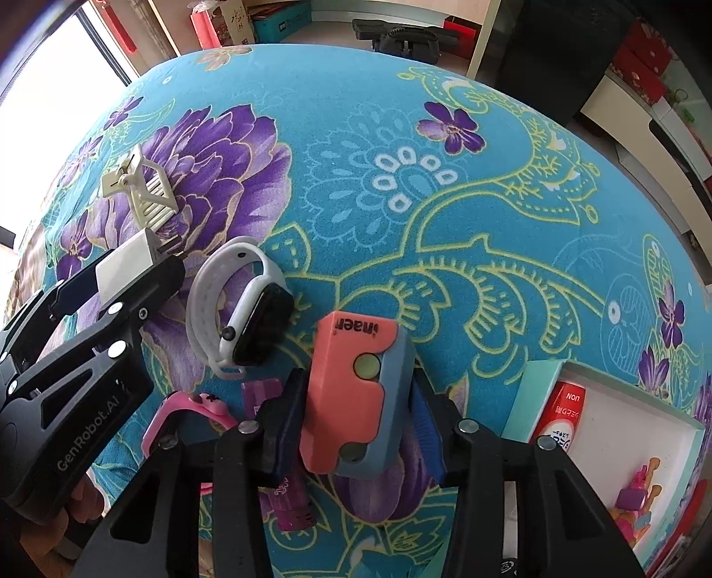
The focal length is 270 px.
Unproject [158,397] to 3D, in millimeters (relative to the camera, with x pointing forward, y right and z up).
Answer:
(118, -111, -52)

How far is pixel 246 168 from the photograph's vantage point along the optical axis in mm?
140

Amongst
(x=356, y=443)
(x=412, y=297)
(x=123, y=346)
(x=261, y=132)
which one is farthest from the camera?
(x=261, y=132)

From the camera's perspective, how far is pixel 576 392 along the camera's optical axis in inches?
3.66

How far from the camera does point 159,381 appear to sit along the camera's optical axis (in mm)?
120

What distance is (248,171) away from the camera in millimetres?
140

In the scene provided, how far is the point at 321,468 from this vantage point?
0.305ft

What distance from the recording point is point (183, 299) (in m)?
0.13

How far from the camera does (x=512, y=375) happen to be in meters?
0.12

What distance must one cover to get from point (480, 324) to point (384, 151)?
0.348 ft

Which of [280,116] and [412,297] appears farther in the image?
[280,116]

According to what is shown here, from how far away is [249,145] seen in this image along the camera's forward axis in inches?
5.65

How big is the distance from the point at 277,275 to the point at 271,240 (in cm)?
2.7

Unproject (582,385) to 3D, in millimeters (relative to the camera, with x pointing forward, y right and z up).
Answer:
(94, 111, -39)

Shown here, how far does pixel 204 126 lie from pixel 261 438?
8.35 inches

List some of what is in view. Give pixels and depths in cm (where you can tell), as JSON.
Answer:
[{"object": "white smartwatch", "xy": [242, 307], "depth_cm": 9.5}, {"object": "red-and-white tube", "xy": [560, 415], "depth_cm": 9.3}, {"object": "mint-edged white tray", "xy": [541, 391], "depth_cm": 9.1}, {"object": "floral cloth", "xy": [445, 200], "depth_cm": 12.9}, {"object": "pink band", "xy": [186, 415]}]

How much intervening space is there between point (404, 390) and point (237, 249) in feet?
0.31

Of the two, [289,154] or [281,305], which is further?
[289,154]
